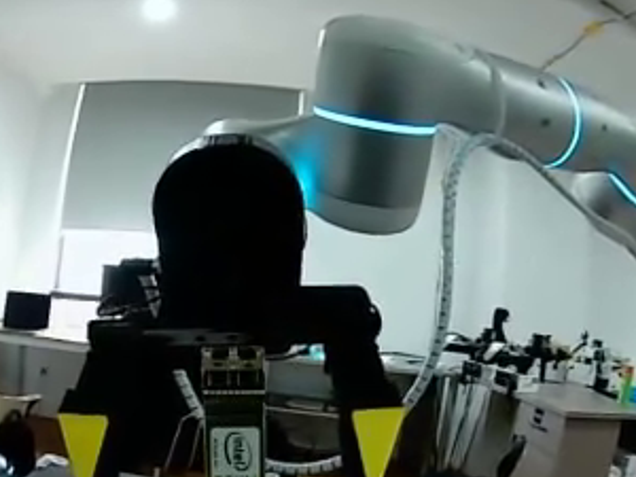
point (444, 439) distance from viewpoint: 2.36 m
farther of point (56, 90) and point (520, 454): point (56, 90)
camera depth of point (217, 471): 0.09 m
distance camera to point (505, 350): 1.97 m
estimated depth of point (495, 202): 3.10 m
